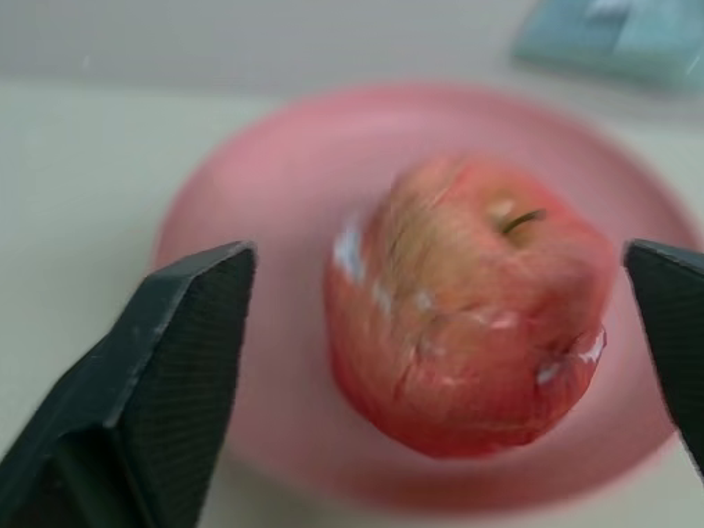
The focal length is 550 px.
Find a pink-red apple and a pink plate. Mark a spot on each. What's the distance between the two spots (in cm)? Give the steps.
Pink-red apple: at (467, 301), depth ~ 12.3 cm
Pink plate: at (295, 197), depth ~ 23.7 cm
Gap across the image ~ 6.4 cm
Depth gap = 23.7 - 12.3 = 11.4 cm
Total distance = sqrt(gap across the image**2 + depth gap**2) = sqrt(6.4**2 + 11.4**2) = 13.1 cm
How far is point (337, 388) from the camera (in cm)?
16.4
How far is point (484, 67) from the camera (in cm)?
33.4
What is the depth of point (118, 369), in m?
0.061
